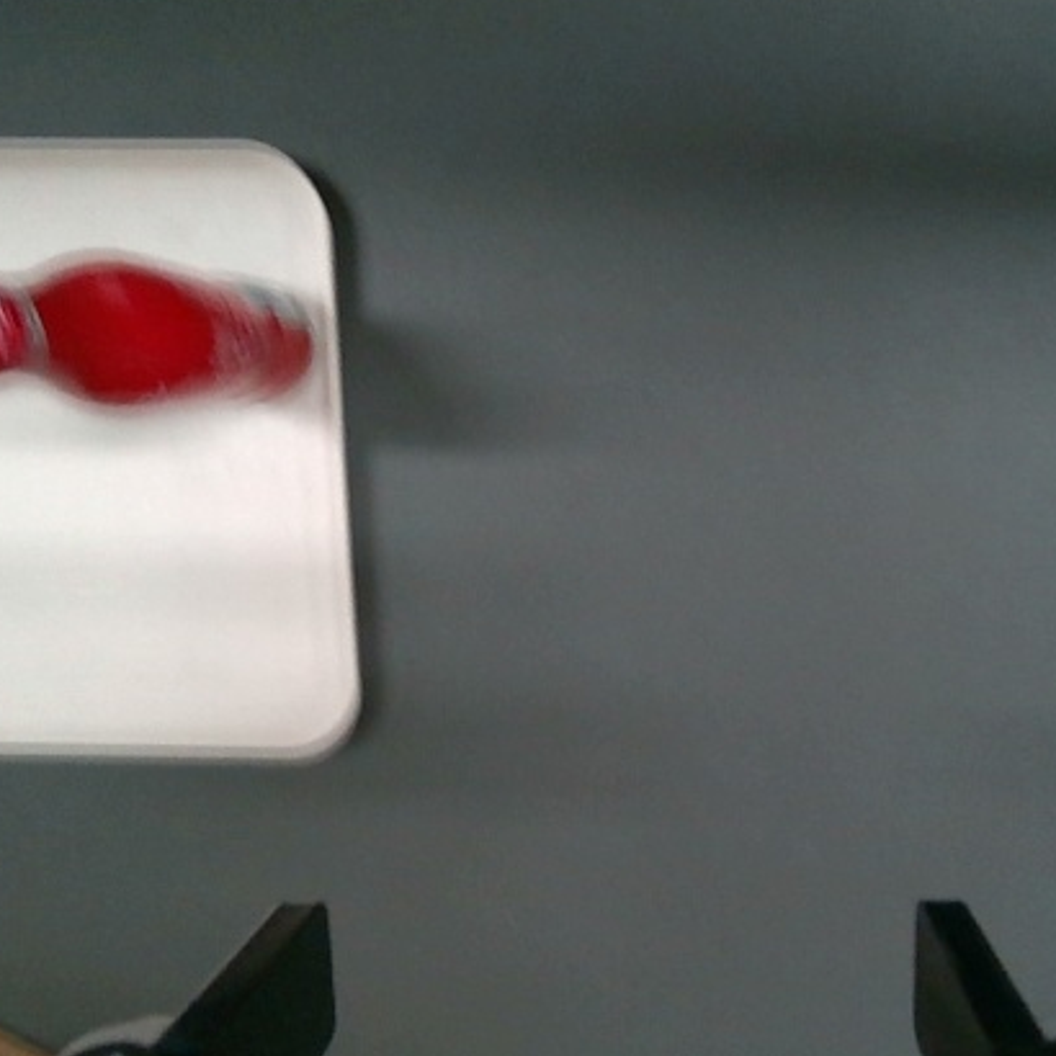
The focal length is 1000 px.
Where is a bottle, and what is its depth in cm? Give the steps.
Location: (122, 333)
Opposite edges: (100, 261), (100, 400)
Size in pixels = 400 - 261 = 139 px
Actual size ≈ 3.9 cm
Distance from the camera = focal length * actual size / size in pixels = 1000 * 3.9 / 139 = 28.1 cm
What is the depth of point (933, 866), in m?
0.483
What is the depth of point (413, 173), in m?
0.417
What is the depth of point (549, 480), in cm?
44.4
